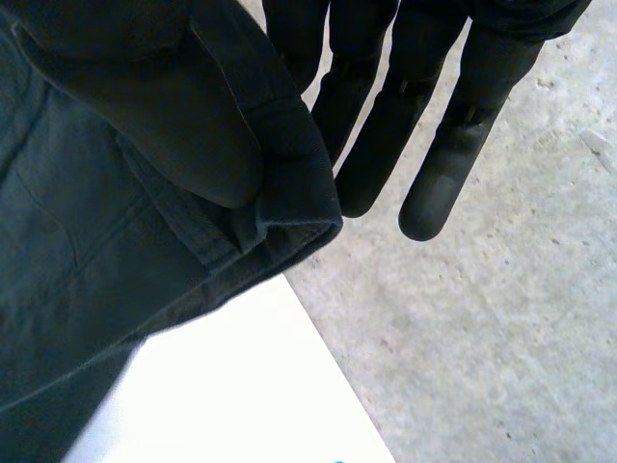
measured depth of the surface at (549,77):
593 millimetres.
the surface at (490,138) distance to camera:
629 millimetres.
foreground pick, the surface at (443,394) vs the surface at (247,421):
The surface at (247,421).
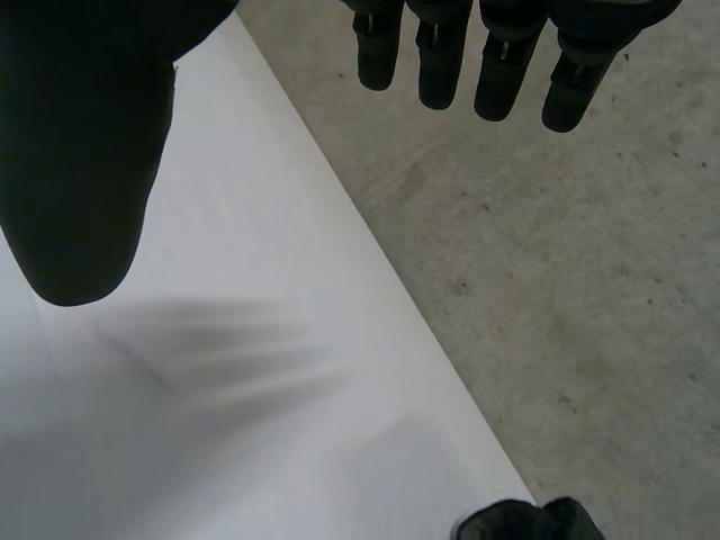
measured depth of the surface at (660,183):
554 millimetres.
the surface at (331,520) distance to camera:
249 millimetres.
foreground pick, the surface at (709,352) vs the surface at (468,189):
The surface at (709,352).
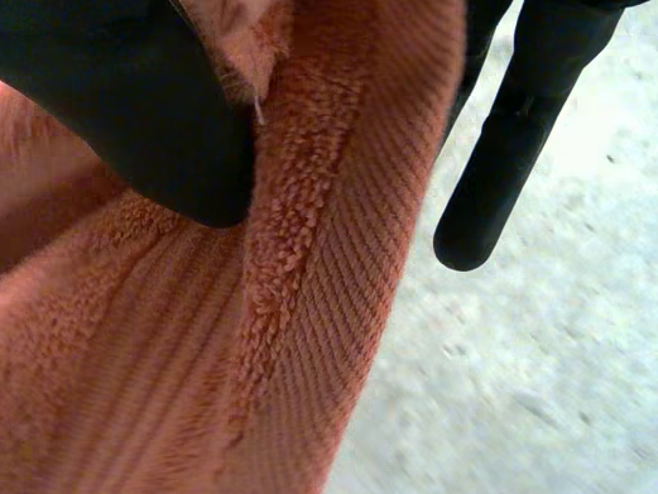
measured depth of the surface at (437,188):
810 millimetres.
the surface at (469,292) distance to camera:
746 millimetres.
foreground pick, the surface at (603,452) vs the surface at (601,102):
The surface at (603,452).
